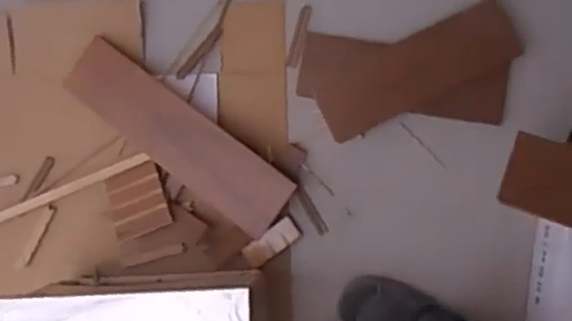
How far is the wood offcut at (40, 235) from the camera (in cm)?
132.7
